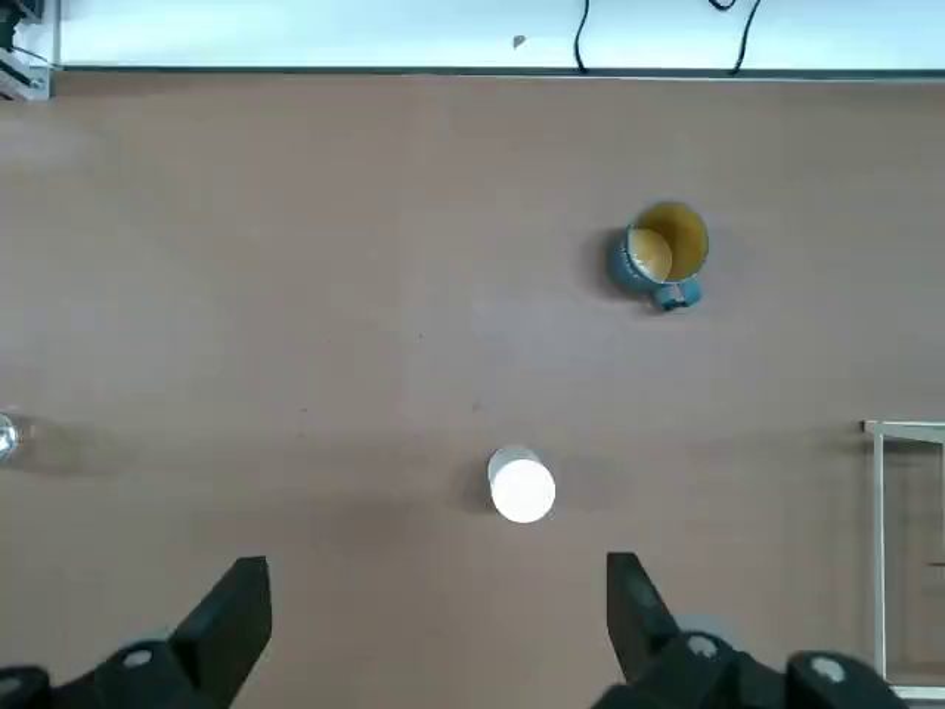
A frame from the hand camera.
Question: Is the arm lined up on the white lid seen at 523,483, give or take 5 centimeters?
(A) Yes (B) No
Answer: (B)

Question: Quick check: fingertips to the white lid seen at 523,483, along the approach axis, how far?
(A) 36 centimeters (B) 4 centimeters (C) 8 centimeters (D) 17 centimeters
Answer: (A)

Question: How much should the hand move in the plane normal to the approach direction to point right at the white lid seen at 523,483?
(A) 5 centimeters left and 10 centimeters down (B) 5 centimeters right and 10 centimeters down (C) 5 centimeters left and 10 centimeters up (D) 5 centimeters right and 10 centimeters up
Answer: (B)

